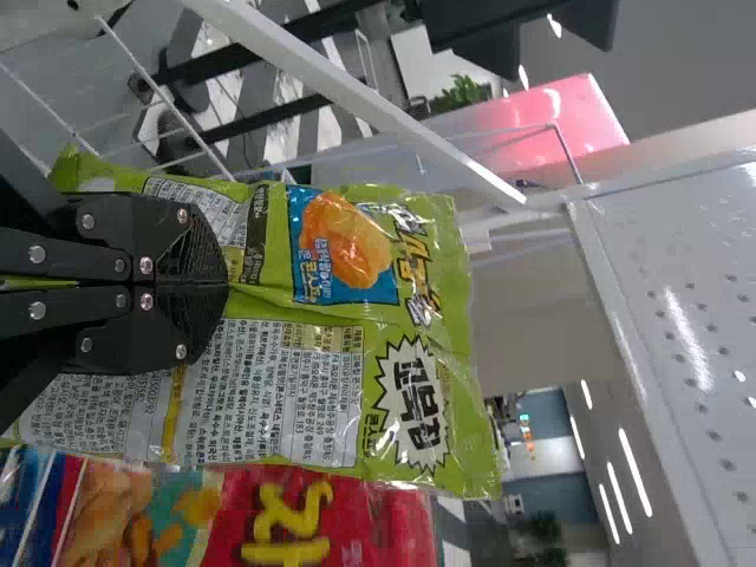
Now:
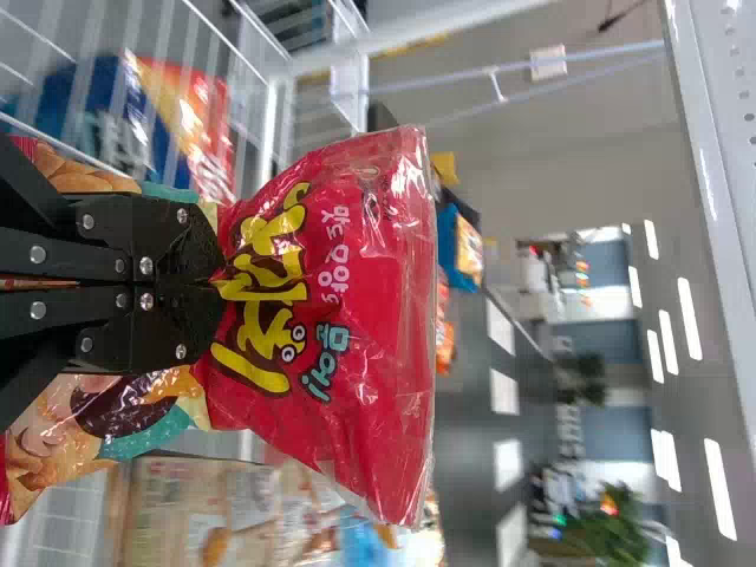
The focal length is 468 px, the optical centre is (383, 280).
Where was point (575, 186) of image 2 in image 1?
[511, 349]
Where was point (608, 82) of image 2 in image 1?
[530, 257]
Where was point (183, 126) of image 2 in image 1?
hidden
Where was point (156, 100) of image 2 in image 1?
hidden
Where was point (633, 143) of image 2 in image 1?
[559, 311]
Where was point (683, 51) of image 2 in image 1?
[606, 289]
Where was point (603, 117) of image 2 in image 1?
[528, 288]
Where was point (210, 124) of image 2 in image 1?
hidden
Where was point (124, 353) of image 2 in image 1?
on the gripper
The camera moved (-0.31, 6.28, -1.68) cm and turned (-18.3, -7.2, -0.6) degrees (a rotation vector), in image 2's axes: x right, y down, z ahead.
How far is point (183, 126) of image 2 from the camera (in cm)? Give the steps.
In image 1: hidden, so can't triangulate
Depth by eye ≈ 38.8 cm
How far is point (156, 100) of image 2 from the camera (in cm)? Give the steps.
In image 1: hidden, so can't triangulate
Depth by eye ≈ 37.4 cm
